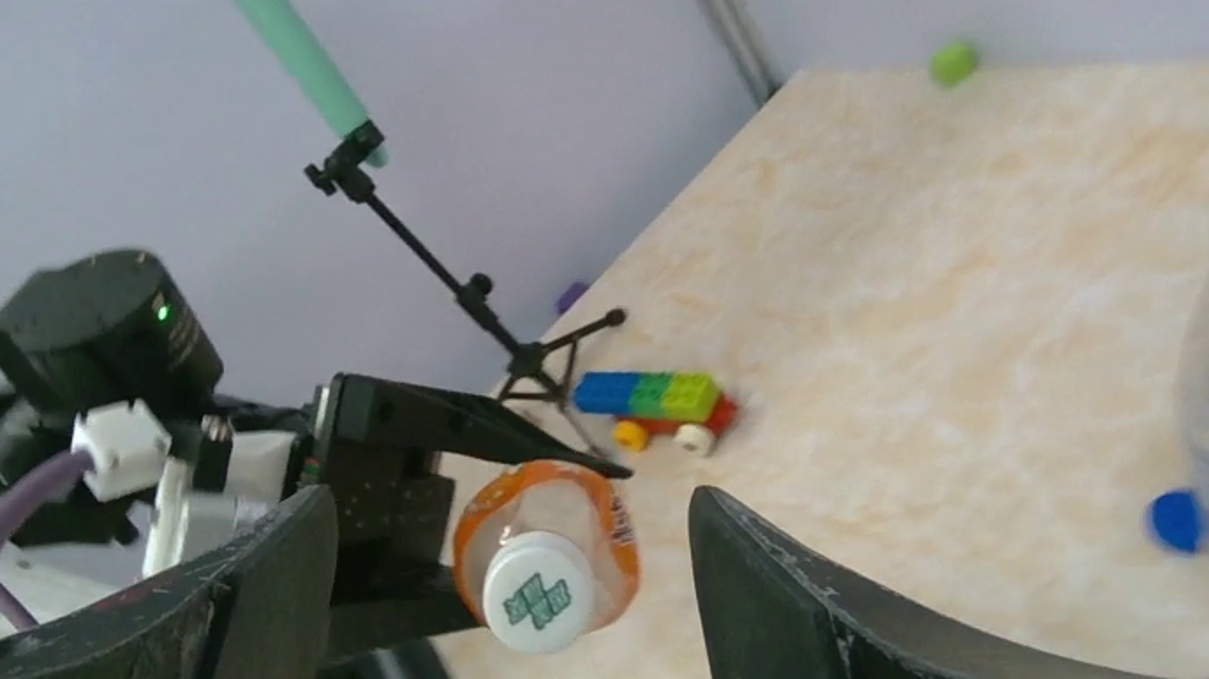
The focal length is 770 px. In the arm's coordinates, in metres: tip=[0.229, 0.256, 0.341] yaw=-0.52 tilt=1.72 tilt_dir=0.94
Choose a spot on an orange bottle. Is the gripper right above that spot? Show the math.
Orange bottle: pixel (541, 540)
Where the gripper would land: below the picture
Error right in the picture ~ -0.025 m
Error up in the picture ~ 0.032 m
Picture right, in the arm's axes = (cos(yaw), sin(yaw)) = (cos(-0.52), sin(-0.52)) = (0.868, -0.497)
Picture up, in the arm's axes = (-sin(yaw), cos(yaw)) = (0.497, 0.868)
Move = error right * picture right + error up * picture up = -0.025 * (0.868, -0.497) + 0.032 * (0.497, 0.868) = (-0.006, 0.040) m
Goal = tip + move = (0.229, 0.256) + (-0.006, 0.040) = (0.223, 0.296) m
Distance to move = sqrt((-0.006)**2 + 0.040**2) = 0.040 m
Lined up (within 0.02 m)? 0.040 >= 0.02, so no
